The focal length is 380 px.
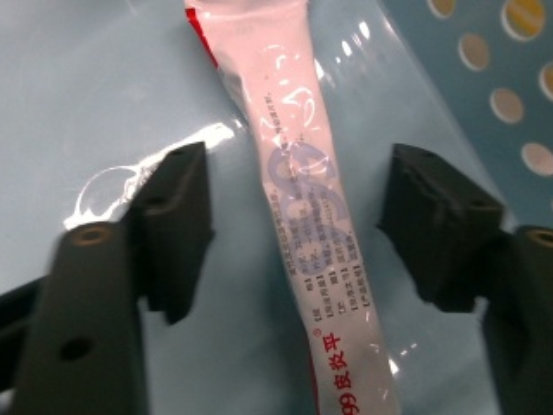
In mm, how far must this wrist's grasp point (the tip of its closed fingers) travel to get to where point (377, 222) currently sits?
27

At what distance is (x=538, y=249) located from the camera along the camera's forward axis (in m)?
0.07

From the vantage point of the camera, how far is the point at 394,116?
0.11 m

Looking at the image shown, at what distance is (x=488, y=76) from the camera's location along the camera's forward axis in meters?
0.09

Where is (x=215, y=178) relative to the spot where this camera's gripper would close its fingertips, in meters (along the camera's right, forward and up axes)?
(-0.021, 0.000, 0.004)

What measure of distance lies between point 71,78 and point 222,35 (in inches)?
1.85

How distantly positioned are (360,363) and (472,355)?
4.4 cm

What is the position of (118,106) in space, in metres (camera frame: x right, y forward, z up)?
(-0.045, 0.107, 0.029)

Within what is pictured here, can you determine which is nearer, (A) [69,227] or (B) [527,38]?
(B) [527,38]

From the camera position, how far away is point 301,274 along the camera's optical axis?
89 mm

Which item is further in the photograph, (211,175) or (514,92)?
(211,175)

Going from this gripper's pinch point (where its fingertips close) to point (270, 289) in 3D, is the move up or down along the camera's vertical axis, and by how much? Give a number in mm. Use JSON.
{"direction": "down", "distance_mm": 28}

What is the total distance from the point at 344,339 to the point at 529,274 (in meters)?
0.04

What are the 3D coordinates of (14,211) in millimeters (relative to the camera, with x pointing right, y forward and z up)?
(-75, 107, -1)

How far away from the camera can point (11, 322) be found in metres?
0.07

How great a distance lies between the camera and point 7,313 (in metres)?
0.07

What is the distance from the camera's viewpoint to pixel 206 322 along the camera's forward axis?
0.11m

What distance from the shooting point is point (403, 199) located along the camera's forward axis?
0.294 feet

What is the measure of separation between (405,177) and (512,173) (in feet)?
0.11

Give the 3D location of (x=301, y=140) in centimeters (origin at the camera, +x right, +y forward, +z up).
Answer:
(0.6, 9.1, 1.6)

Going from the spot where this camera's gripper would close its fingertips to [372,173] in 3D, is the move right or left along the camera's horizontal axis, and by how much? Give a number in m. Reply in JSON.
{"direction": "right", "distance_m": 0.024}

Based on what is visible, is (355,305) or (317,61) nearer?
(355,305)

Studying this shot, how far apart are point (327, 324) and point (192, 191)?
1.72 inches

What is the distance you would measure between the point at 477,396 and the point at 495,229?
65 millimetres

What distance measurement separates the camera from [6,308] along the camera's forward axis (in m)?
0.07
